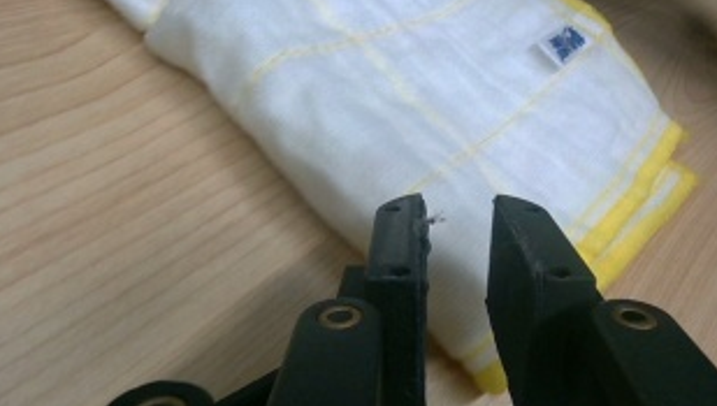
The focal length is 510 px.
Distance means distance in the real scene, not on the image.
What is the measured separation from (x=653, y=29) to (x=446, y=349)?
0.208 meters

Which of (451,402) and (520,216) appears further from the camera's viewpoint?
(451,402)

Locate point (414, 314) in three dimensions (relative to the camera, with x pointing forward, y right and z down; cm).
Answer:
(7.3, 0.8, 1.6)

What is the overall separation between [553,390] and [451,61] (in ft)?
0.383

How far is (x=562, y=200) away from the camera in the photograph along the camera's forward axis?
146 millimetres

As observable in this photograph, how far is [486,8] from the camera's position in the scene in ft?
0.589

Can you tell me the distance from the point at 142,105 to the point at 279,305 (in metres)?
0.067

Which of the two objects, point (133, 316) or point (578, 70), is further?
point (578, 70)

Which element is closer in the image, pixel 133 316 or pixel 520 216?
pixel 520 216

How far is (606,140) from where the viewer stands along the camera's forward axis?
0.534 ft

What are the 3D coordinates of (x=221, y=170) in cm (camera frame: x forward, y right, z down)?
(13.6, -3.5, -0.8)

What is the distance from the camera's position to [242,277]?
0.122m

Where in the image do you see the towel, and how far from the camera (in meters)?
[384, 73], 0.149 meters

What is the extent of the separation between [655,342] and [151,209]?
11.0 centimetres

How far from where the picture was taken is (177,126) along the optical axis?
141 mm

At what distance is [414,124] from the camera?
0.463ft

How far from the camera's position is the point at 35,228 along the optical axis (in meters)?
0.118

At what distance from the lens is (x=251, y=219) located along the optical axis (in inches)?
5.14
